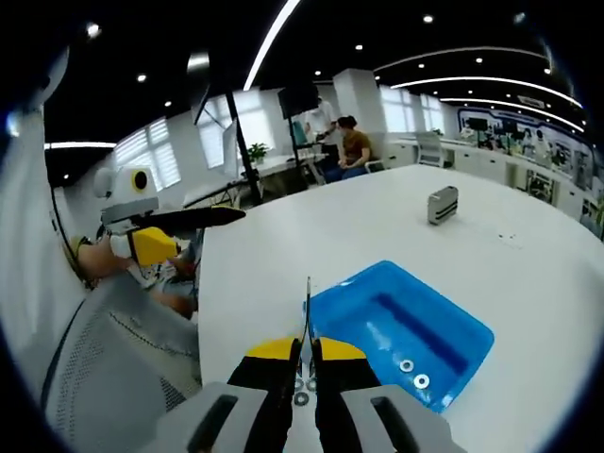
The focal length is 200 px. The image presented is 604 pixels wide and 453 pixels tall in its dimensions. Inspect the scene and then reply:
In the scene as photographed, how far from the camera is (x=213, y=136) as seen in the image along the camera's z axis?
130.51 inches

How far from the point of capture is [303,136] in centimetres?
164.1

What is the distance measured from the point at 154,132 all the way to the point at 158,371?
4.507 m

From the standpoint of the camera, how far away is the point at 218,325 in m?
0.257

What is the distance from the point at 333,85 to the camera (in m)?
3.497

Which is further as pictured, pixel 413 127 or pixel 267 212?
pixel 413 127

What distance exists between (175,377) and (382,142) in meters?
2.373

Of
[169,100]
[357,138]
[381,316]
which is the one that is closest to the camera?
[381,316]

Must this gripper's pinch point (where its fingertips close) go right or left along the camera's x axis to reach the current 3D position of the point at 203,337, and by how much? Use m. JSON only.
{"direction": "left", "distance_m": 0.150}

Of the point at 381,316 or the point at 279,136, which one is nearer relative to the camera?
the point at 381,316

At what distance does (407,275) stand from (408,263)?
107mm

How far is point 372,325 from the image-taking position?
0.210 m

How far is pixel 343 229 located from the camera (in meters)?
0.437

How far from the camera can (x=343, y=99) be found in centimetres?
299.0

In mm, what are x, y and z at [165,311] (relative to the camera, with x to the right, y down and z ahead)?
(-201, 101, 226)

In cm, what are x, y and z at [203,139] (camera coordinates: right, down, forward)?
(-203.1, -206.6, 325.9)

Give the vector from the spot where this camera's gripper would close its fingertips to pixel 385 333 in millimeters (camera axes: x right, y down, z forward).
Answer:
(87, 41, 69)

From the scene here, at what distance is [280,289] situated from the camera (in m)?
0.306

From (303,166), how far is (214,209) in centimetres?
201.2

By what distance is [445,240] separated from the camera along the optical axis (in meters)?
0.319

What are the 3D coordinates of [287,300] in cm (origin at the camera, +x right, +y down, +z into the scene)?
(-2.5, 8.5, 28.1)

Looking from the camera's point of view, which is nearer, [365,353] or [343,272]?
[365,353]

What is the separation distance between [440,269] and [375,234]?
0.162 meters

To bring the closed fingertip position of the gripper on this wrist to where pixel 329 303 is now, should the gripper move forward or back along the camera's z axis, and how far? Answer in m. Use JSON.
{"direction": "forward", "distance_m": 0.085}

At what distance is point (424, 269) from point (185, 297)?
2.611 ft

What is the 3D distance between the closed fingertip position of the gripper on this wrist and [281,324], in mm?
131

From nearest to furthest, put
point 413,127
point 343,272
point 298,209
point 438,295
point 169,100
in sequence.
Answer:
point 438,295, point 343,272, point 298,209, point 169,100, point 413,127
